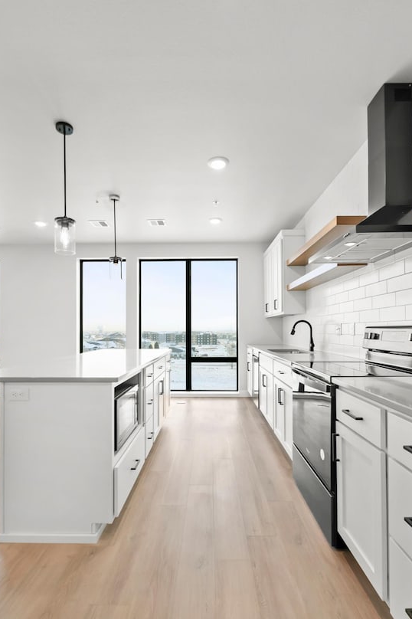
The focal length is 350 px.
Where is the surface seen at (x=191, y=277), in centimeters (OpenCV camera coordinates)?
(-24, -55, 602)

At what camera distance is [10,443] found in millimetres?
1947

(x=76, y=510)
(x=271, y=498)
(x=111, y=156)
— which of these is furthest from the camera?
(x=111, y=156)

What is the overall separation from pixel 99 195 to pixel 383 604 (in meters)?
3.82

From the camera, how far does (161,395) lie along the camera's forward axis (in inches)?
152

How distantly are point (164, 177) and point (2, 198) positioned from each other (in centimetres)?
192

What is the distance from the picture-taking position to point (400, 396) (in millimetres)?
1381

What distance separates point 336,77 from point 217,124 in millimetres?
799

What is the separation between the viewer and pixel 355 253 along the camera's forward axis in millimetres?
2374

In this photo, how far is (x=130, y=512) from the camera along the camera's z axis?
2.25 m

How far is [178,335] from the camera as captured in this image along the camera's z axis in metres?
5.99

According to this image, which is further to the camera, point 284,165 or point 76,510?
point 284,165

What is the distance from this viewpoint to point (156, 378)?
140 inches

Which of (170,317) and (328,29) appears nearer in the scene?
(328,29)

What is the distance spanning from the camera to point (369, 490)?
1496 millimetres

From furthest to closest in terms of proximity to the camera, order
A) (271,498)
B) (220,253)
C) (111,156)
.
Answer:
1. (220,253)
2. (111,156)
3. (271,498)

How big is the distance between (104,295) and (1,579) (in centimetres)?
473

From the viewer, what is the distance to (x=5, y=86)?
6.50ft

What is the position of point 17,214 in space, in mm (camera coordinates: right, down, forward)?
(-2350, -1194, 4354)

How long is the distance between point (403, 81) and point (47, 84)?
1.99m

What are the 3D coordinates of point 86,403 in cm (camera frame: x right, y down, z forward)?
(-67, 52, 196)

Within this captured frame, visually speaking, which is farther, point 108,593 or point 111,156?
point 111,156

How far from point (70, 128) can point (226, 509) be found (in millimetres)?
2748
